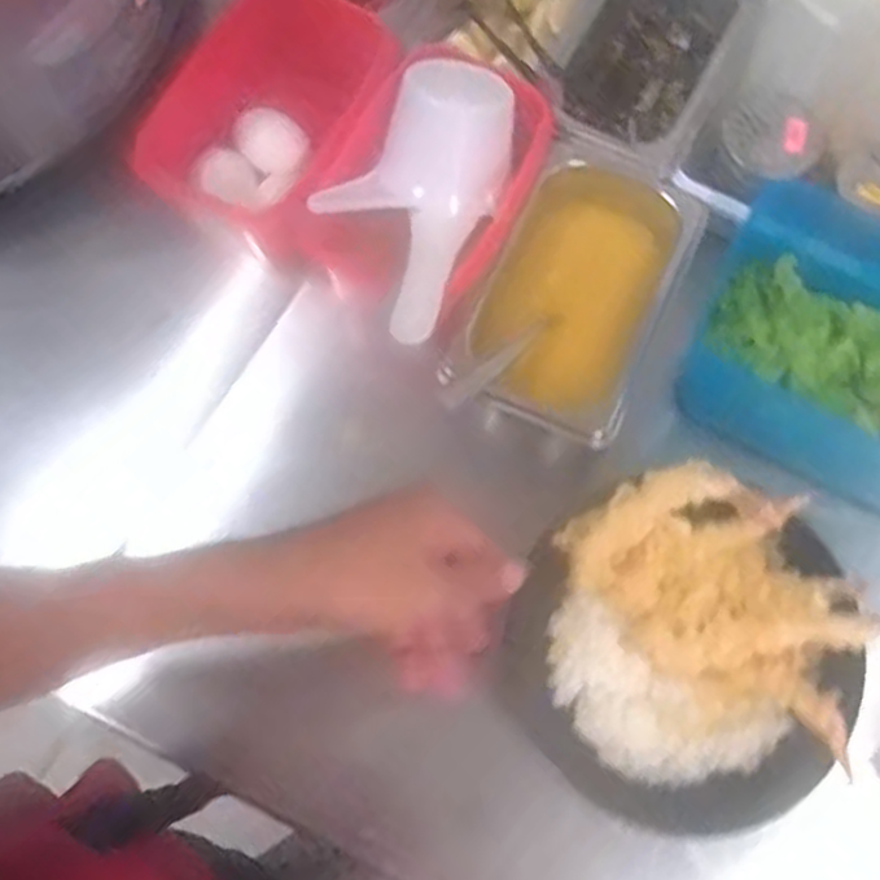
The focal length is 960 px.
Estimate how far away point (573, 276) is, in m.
0.547
